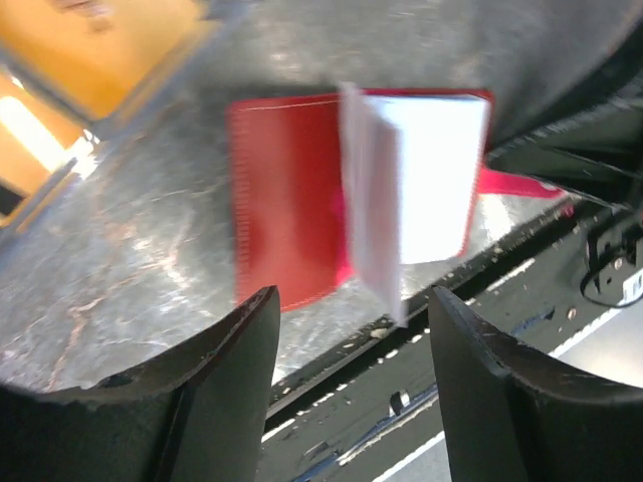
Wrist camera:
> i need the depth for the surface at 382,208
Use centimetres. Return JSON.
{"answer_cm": 19}
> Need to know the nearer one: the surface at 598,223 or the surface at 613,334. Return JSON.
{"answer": "surface at 598,223"}
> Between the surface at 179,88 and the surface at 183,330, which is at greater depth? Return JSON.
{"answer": "surface at 183,330"}
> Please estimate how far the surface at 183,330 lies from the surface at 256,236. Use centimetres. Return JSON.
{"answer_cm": 7}
